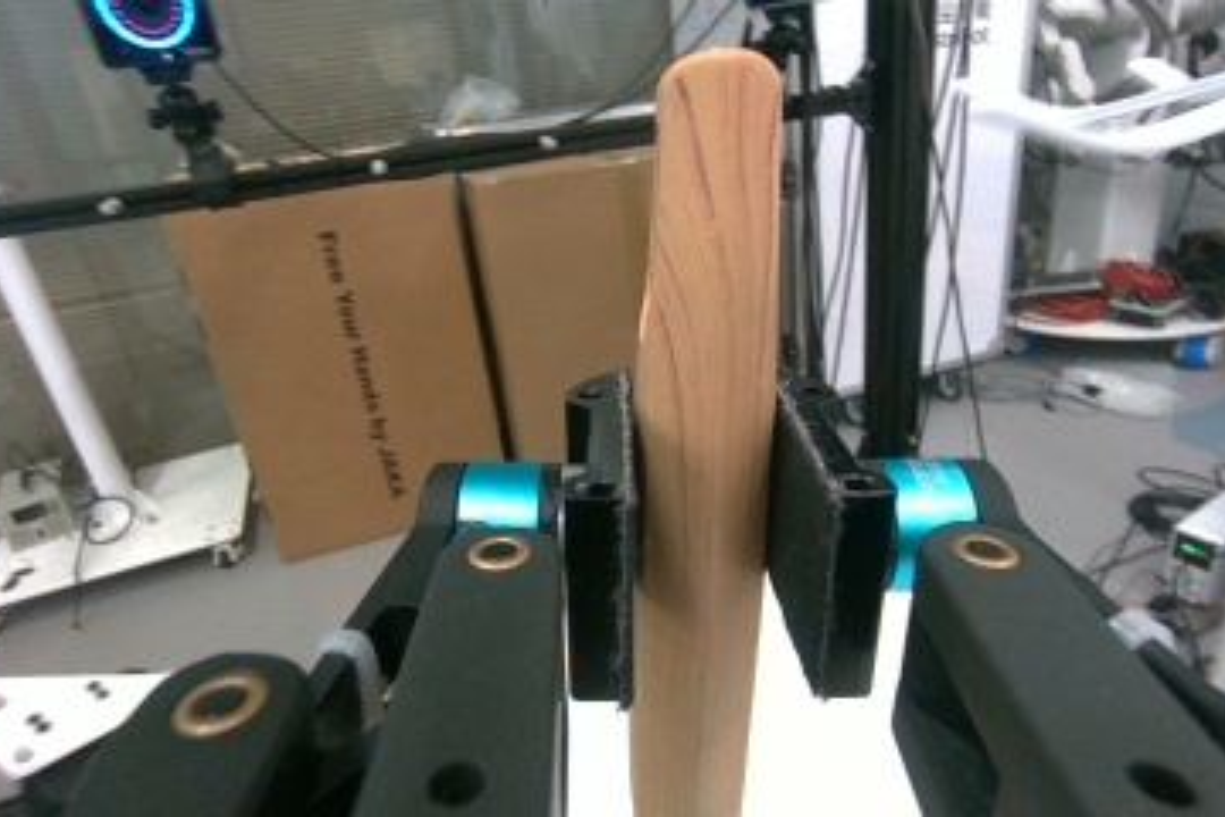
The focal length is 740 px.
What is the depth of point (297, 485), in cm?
186.5
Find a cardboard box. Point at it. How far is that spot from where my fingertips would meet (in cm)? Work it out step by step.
Where the fingertips would meet: at (677, 450), depth: about 11.2 cm
Cardboard box: at (324, 274), depth: about 171.3 cm
Ahead = object depth - fingertip depth = 171.3 - 11.2 = 160.1 cm
Right of the fingertips: about -69.0 cm
Down from the fingertips: about -31.5 cm
Total distance = sqrt(ahead^2 + right^2 + down^2) = sqrt(160.1^2 + (-69.0)^2 + (-31.5)^2) = 177.2 cm
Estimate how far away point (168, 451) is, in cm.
233.8
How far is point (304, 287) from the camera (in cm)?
170.7
